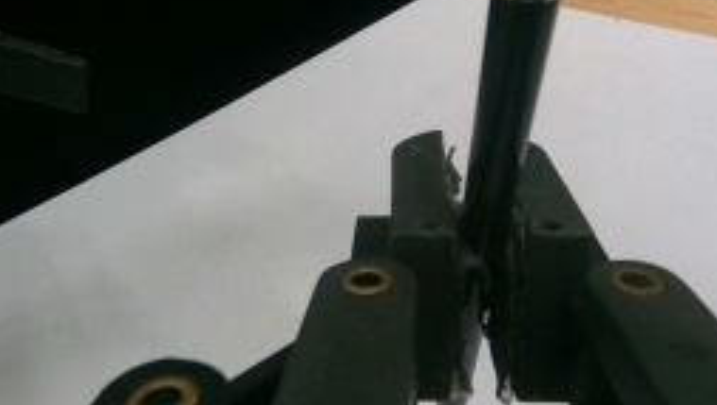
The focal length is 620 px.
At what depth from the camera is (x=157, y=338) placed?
325mm

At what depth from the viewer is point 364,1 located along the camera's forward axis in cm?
127.8

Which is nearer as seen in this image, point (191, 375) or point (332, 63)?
point (191, 375)

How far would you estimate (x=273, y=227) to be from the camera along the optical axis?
0.367m

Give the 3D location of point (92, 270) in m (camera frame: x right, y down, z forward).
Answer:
(-0.159, 0.040, 0.388)

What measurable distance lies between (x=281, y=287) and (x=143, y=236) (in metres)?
0.124

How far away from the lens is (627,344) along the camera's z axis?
0.062 meters

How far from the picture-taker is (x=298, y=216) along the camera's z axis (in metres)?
0.368

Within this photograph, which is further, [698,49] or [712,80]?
[698,49]

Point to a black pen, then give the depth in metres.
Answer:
(511, 123), 0.074 metres

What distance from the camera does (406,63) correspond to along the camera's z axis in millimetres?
480

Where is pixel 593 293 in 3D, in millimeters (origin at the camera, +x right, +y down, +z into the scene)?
(27, 11, 71)

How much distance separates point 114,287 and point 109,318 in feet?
0.079

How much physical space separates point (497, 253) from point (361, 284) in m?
0.021

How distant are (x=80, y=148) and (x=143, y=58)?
181 millimetres

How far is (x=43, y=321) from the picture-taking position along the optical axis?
36.3cm

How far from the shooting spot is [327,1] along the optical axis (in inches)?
48.27

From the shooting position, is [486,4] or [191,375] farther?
[486,4]
